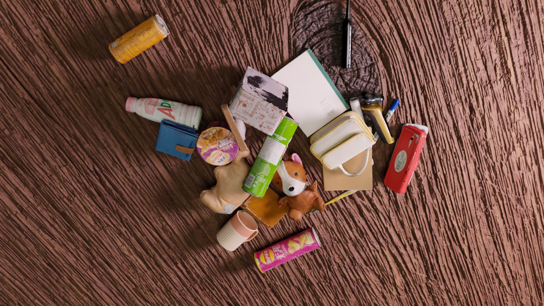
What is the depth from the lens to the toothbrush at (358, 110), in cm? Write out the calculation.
Edge pixels: (353, 96), (372, 165)
Actual span parallel to the image plane ≈ 20.7 cm
Span in pixels = √((372 − 353)² + (165 − 96)²) = 72 px
Focal length ≈ 390 px
Distance = focal length × actual span / span in pixels = 390 × 20.7 / 72 = 112.1 cm
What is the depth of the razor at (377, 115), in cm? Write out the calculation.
Edge pixels: (371, 92), (384, 142)
Actual span parallel to the image plane ≈ 14.7 cm
Span in pixels = √((384 − 371)² + (142 − 92)²) = 52 px
Distance = focal length × actual span / span in pixels = 390 × 14.7 / 52 = 110.2 cm
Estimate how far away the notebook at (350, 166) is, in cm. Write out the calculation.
Edge pixels: (322, 168), (372, 168)
Actual span parallel to the image plane ≈ 14.8 cm
Span in pixels = 372 − 322 = 50 px
Distance = focal length × actual span / span in pixels = 390 × 14.8 / 50 = 115.4 cm
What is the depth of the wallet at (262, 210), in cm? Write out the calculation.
Edge pixels: (250, 195), (277, 222)
Actual span parallel to the image plane ≈ 11.8 cm
Span in pixels = √((277 − 250)² + (222 − 195)²) = 38 px
Distance = focal length × actual span / span in pixels = 390 × 11.8 / 38 = 121.1 cm
